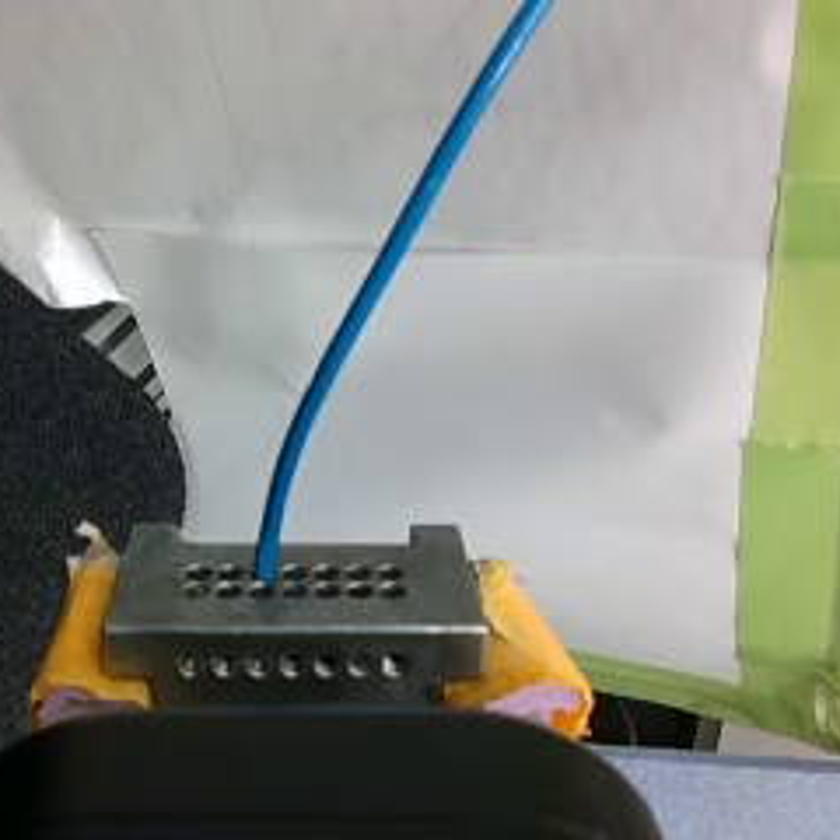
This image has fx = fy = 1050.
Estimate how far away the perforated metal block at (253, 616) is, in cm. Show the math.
Actual size: about 4.1 cm
Edges: (106, 616), (481, 616)
Size in the image = 481 - 106 = 375 px
Distance = focal length * actual size / size in the image = 1050 * 4.1 / 375 = 11.5 cm
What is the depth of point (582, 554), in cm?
40.9
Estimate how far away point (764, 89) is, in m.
0.276
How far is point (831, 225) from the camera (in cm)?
28.9
